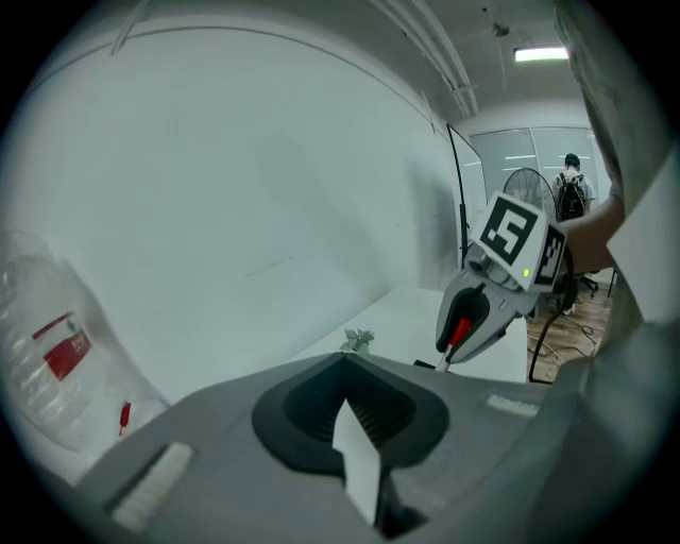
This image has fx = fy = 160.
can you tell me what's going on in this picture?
a fisheye view over a gripper shows another gripper holding a red item near a white wall, with a plant on a white surface and a person with a backpack in the background.
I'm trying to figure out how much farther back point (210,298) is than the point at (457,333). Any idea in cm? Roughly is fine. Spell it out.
Nineteen centimetres
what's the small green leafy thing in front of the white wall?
a small plant
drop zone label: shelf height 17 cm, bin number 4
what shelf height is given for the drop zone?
the shelf height given is 17 cm.
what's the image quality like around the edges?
dark and warped, like a fisheye lens
